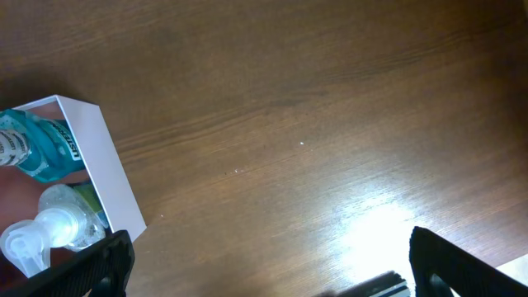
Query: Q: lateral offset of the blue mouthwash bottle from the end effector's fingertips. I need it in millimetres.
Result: 209 mm left
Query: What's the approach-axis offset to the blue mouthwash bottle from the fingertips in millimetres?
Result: 151 mm
